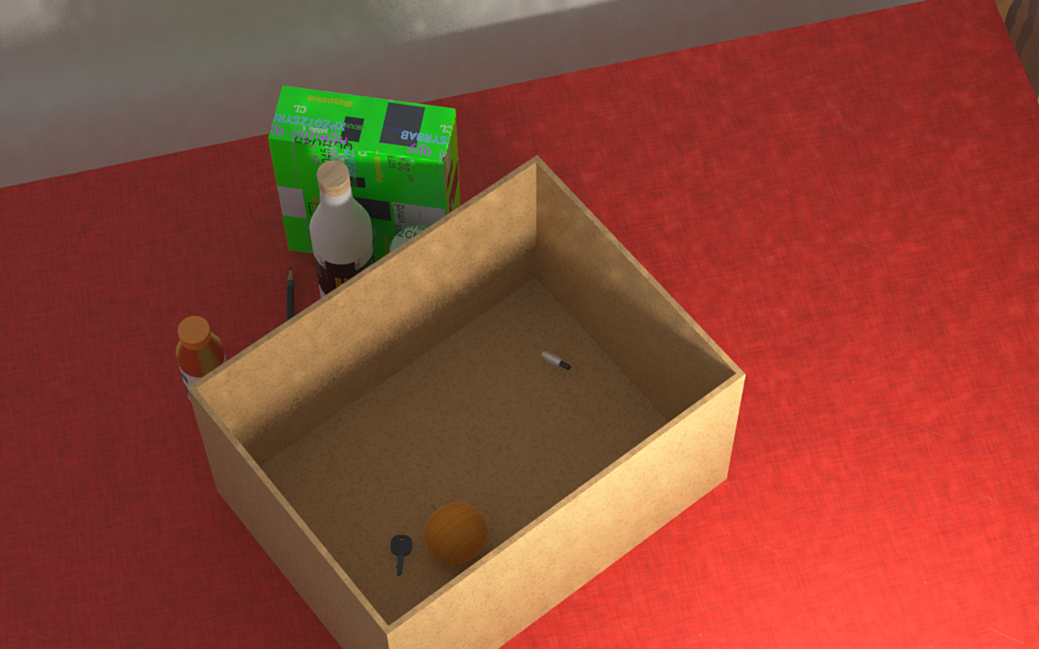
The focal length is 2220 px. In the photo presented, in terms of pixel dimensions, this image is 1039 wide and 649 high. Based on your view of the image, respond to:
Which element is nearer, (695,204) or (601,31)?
(695,204)

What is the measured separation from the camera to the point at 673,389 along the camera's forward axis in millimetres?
2150

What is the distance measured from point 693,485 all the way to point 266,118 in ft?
2.466

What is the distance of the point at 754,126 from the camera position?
2388mm

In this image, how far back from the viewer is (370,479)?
7.166 ft

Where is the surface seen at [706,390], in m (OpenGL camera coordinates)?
(0.175, -0.062, -2.079)

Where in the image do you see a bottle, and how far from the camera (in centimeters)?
[339, 229], 213.5 centimeters

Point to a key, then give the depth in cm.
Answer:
(401,549), 214.4 cm

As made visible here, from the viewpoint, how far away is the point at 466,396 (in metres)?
2.228

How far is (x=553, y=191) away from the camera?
211.1cm

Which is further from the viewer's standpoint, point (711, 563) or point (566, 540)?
point (711, 563)

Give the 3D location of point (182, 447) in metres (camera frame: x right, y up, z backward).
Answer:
(-0.334, -0.122, -2.205)

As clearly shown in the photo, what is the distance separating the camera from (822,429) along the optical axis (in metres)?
2.211

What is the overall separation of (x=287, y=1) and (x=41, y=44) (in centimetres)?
26.5

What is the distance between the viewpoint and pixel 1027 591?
212.6 cm

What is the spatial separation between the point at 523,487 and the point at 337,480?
18.3 centimetres

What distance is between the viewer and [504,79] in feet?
8.608

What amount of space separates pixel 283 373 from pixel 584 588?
0.354 m

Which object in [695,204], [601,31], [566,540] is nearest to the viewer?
[566,540]
